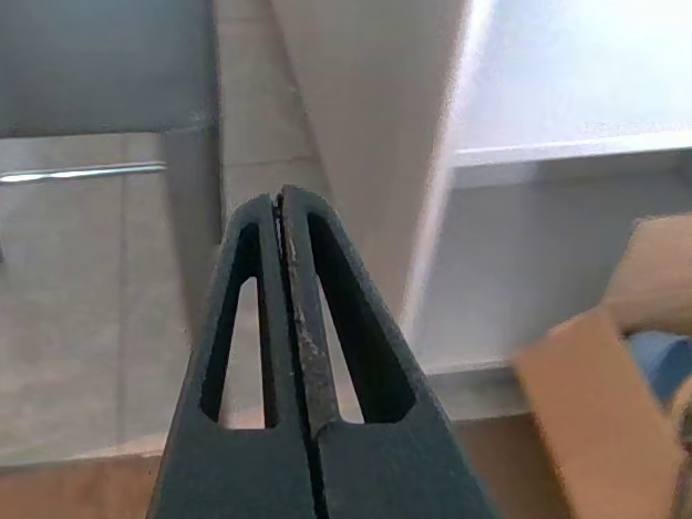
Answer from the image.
estimated depth of pixel (415, 1) - 26.4 inches
estimated depth of pixel (203, 259) - 26.2 inches
estimated depth of pixel (197, 240) - 25.5 inches
estimated depth of pixel (588, 247) - 42.4 inches
estimated depth of pixel (463, 276) - 40.3 inches
